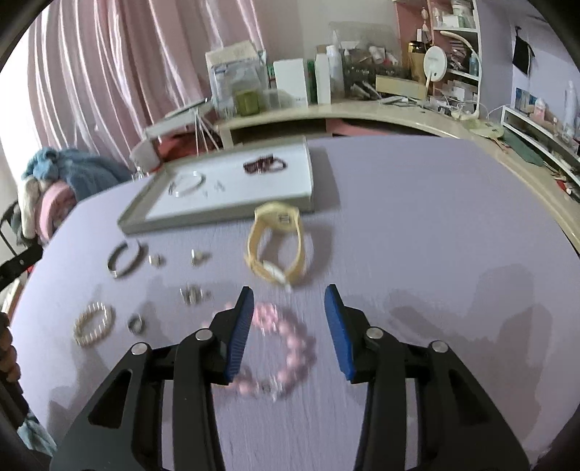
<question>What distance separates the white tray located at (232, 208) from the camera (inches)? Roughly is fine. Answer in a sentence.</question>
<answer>In this image, the depth of the white tray located at (232, 208) is roughly 10 in.</answer>
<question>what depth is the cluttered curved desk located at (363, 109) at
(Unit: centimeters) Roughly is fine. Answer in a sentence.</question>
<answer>Relative to the camera, the cluttered curved desk located at (363, 109) sits at a depth of 64 cm.</answer>
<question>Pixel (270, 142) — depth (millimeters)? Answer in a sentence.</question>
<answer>In this image, the depth of pixel (270, 142) is roughly 378 mm.</answer>
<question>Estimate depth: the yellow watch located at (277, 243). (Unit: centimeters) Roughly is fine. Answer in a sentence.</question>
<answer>The yellow watch located at (277, 243) appears at a camera distance of 23 cm.</answer>
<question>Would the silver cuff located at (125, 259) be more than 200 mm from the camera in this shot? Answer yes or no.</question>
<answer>Yes</answer>
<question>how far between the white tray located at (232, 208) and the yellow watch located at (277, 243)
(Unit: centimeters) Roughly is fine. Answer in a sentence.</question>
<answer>The white tray located at (232, 208) and the yellow watch located at (277, 243) sit about 7 cm from each other.</answer>
